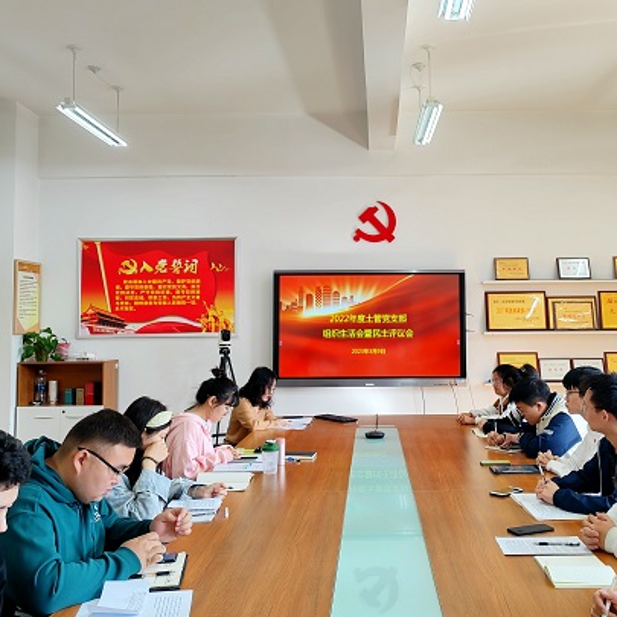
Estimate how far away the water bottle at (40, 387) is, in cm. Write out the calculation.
Edges: (41, 370), (39, 405)
Physical span ≈ 31.9 cm
Span in pixels = √((41 − 39)² + (405 − 370)²) = 35 px
Focal length ≈ 760 px
Distance from the camera = focal length × physical span / span in pixels = 760 × 31.9 / 35 = 692.7 cm
